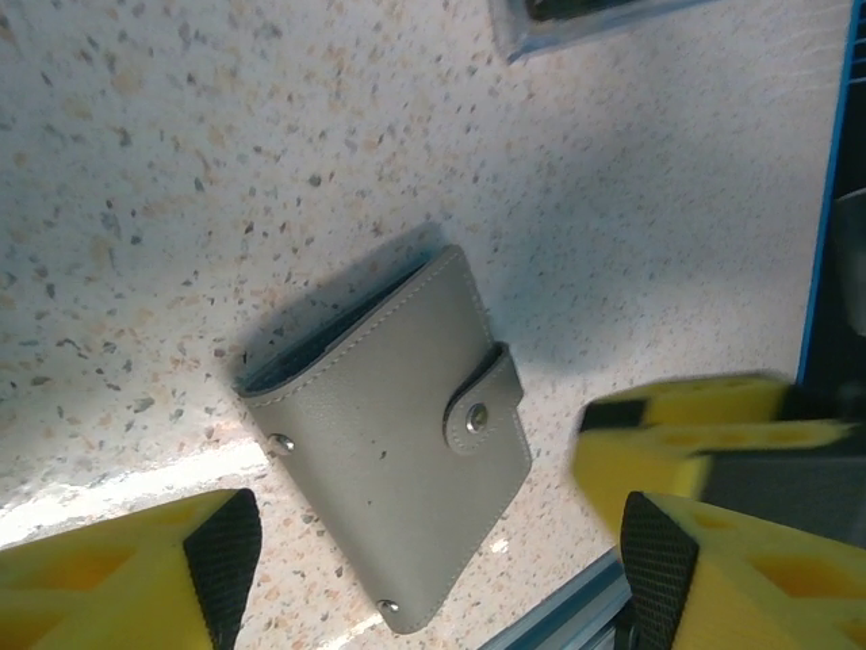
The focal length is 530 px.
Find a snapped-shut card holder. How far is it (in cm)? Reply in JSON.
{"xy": [394, 461], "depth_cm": 15.3}
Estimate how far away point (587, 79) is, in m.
0.22
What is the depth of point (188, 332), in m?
0.13
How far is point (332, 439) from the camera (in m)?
0.14
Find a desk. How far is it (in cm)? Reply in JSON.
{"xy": [161, 163], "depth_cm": 11.6}
